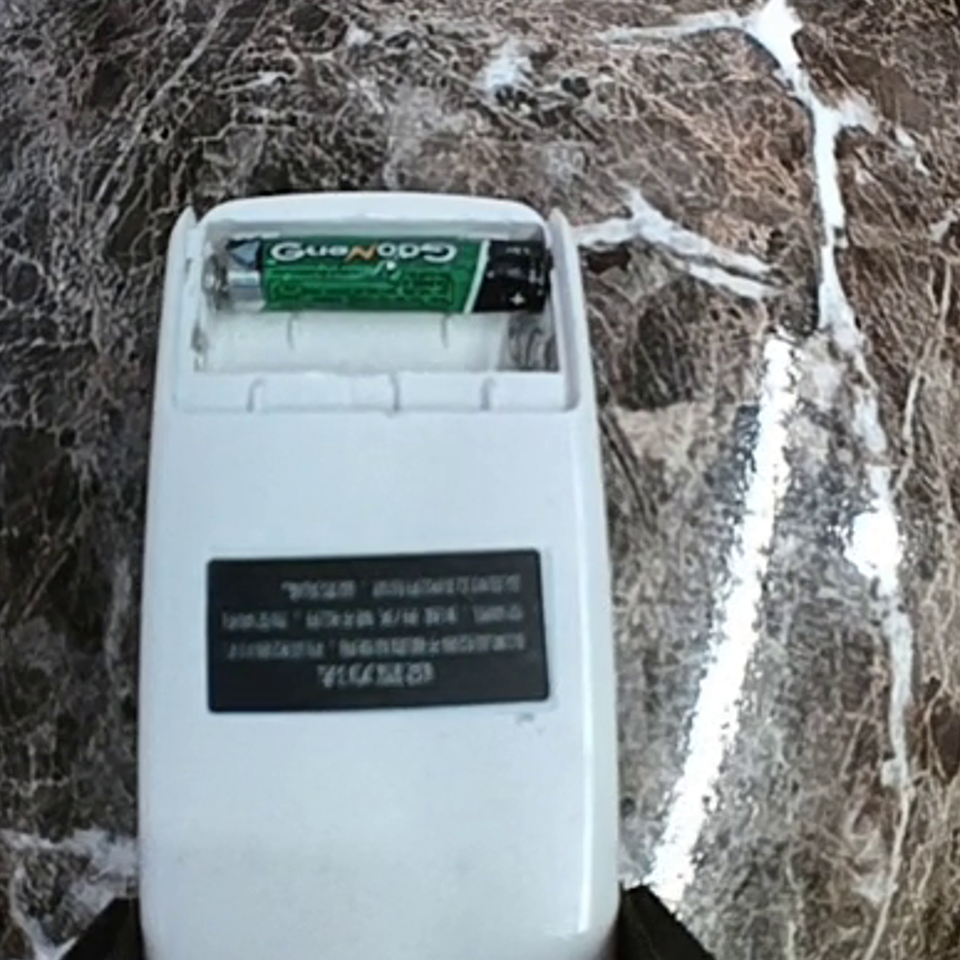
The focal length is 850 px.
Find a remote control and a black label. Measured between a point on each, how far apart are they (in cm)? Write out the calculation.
Remote control: pixel (383, 757), depth ≈ 8.7 cm
Black label: pixel (378, 628), depth ≈ 9.1 cm
Offset in the image plane ≈ 1.3 cm
Depth offset = 9.1 - 8.7 = 0.4 cm
Distance = sqrt(offset in the image plane^2 + depth offset^2) = sqrt(1.3^2 + 0.4^2) = 1.4 cm
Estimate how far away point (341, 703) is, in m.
0.09
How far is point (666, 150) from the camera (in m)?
0.15
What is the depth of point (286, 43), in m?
0.16
